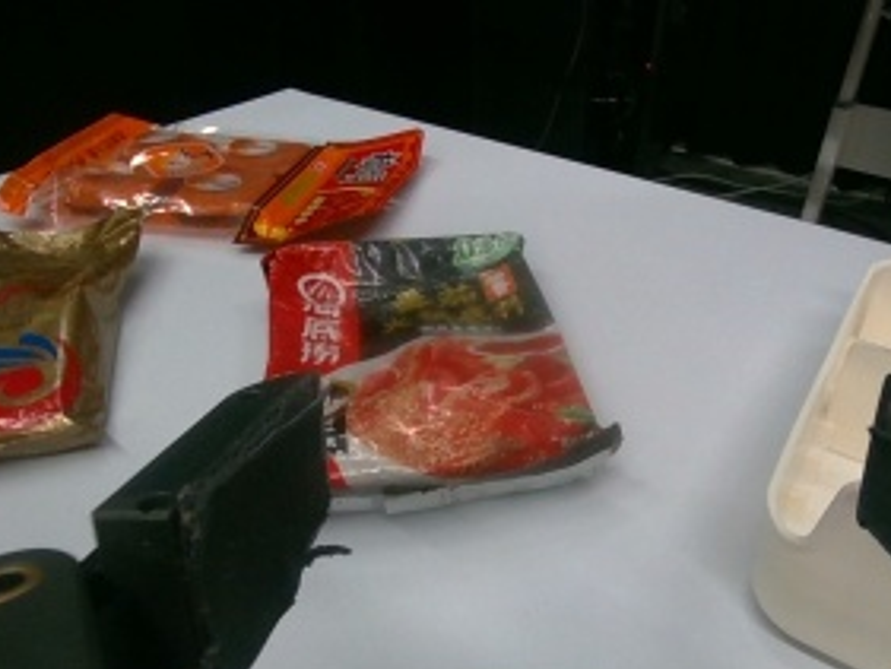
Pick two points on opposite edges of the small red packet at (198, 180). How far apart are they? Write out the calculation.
Actual size ≈ 25.8 cm
Opposite edges: (15, 170), (395, 191)
Size in pixels = sqrt((395 - 15)^2 + (191 - 170)^2) = 381 px
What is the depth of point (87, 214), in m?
0.47
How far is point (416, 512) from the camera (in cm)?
28.1
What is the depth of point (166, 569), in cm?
6.2
